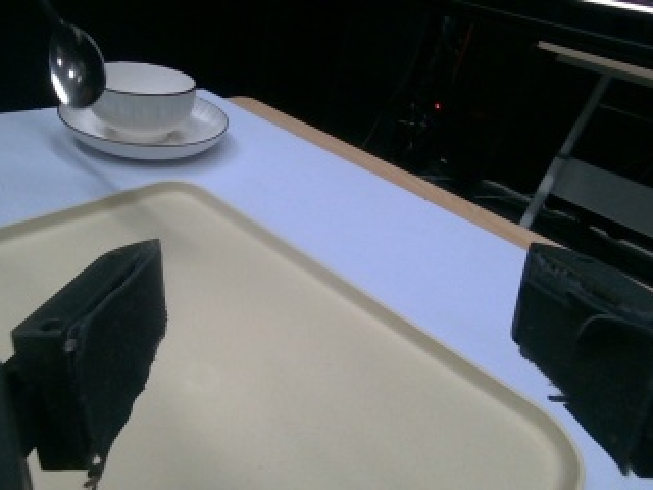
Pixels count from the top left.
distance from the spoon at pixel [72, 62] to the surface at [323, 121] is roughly 1494 mm
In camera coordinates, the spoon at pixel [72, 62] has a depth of 257 mm.
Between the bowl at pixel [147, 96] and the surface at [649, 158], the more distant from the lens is the surface at [649, 158].
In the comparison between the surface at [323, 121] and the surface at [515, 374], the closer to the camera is the surface at [515, 374].
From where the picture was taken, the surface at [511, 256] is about 459 mm away.
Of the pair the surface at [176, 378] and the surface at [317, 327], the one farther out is the surface at [317, 327].
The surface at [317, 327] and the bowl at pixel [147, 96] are 280 mm apart.
